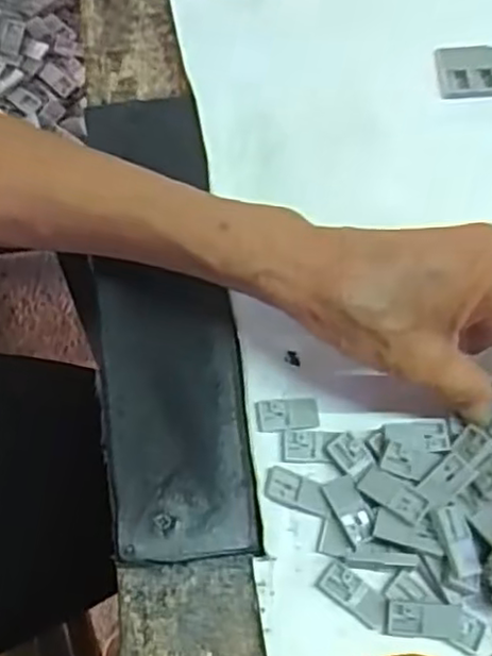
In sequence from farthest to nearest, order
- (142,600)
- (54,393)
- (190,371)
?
(54,393), (190,371), (142,600)

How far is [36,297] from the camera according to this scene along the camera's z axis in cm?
105.0

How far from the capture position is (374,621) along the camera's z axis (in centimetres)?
27.6

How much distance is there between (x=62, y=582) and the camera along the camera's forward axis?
16.68 inches

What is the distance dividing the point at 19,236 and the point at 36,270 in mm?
795

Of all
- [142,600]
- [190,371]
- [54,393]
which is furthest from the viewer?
[54,393]

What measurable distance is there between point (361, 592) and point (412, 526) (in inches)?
1.32

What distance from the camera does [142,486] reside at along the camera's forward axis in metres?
0.284

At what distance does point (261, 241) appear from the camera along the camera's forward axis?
0.264 m

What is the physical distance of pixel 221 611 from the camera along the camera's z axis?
0.279 m

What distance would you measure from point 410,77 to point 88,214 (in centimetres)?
19.9

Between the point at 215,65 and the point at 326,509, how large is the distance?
0.738 ft

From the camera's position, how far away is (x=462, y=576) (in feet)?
0.900

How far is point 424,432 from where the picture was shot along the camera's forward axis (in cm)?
30.6

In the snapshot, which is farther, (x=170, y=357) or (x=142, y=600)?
(x=170, y=357)

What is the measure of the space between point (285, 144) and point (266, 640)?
0.244 m

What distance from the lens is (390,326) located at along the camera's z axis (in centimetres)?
26.2

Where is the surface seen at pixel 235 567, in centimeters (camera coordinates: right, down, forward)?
(-0.5, 10.0, 28.6)

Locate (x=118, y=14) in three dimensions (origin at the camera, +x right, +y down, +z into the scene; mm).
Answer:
(-68, -160, 384)

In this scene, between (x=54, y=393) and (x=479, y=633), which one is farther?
(x=54, y=393)

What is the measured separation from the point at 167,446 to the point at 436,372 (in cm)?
11.0

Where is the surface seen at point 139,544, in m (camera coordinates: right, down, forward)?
(-0.043, 0.088, 0.274)
